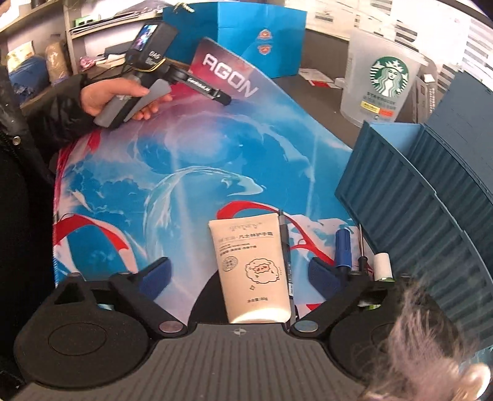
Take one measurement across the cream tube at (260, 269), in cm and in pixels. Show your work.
Actual span ≈ 4.7 cm
Edge pixels: (219, 275), (284, 266)
Apparent span = √((284 − 219)² + (275 − 266)²) = 66 px
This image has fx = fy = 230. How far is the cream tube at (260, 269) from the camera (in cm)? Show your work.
Distance from the camera = focal length × actual span ÷ apparent span = 230 × 4.7 ÷ 66 = 16.4 cm
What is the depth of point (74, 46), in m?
0.533
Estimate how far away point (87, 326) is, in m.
0.048
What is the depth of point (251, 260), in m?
0.159
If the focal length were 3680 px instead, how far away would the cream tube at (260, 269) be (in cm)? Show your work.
Distance from the camera = focal length × actual span ÷ apparent span = 3680 × 4.7 ÷ 66 = 262.1 cm
